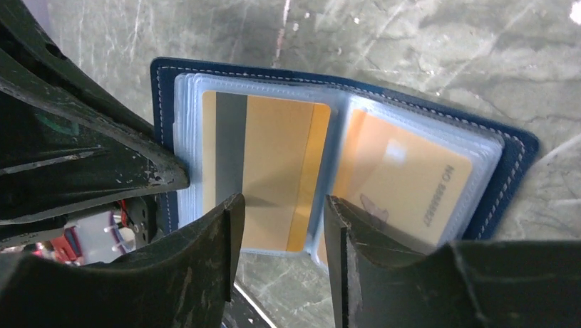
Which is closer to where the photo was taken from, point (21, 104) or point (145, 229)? Point (21, 104).
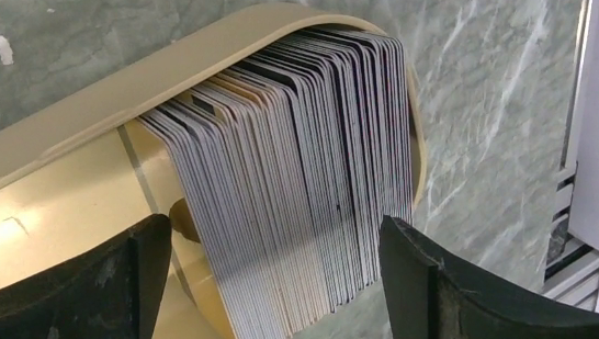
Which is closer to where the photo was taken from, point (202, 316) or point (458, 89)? Point (202, 316).
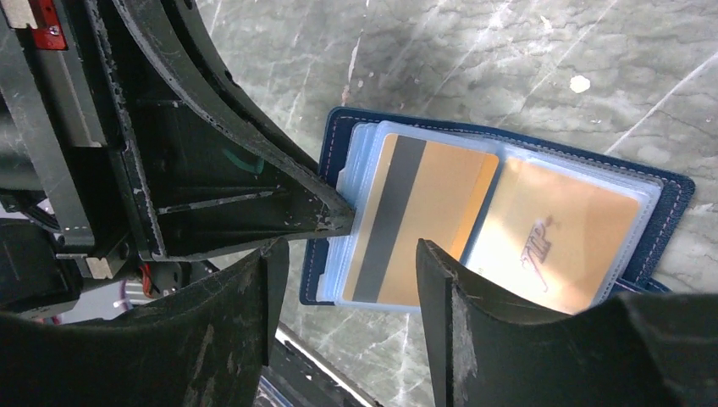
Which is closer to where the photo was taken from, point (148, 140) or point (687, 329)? Point (687, 329).
